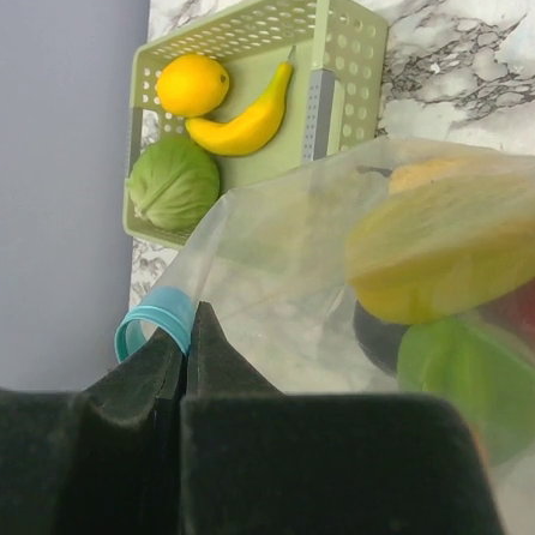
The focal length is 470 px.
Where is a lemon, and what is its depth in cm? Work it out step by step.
Position in the image: (192, 82)
Endpoints: (167, 111), (217, 61)
Apparent size = sqrt((217 - 167)^2 + (111 - 61)^2) = 71 px
Actual size ≈ 7.6 cm
Distance from the camera = focal length * actual size / apparent size = 470 * 7.6 / 71 = 50.3 cm
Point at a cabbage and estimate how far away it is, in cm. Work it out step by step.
Position in the image: (174, 181)
Endpoints: (144, 222), (201, 148)
Apparent size = sqrt((201 - 144)^2 + (222 - 148)^2) = 93 px
Actual size ≈ 10.1 cm
Distance from the camera = focal length * actual size / apparent size = 470 * 10.1 / 93 = 51.0 cm
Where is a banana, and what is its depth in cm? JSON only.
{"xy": [247, 122], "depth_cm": 44.1}
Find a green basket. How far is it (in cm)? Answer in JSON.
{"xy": [354, 56], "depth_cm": 32.7}
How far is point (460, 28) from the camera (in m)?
0.312
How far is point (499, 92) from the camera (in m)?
0.291
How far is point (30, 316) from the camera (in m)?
0.707
